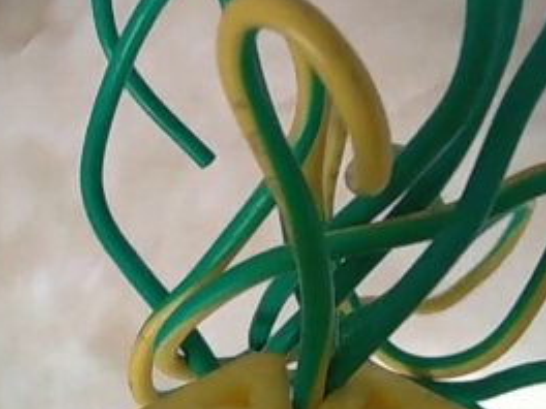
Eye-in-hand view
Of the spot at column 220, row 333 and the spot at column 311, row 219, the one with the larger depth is the spot at column 220, row 333.
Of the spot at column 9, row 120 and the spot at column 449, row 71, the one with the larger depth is the spot at column 9, row 120.
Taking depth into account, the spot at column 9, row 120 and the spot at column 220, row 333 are 10.8 centimetres apart.
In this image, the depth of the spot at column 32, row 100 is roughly 27.5 centimetres.
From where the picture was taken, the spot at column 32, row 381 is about 30.6 centimetres away.
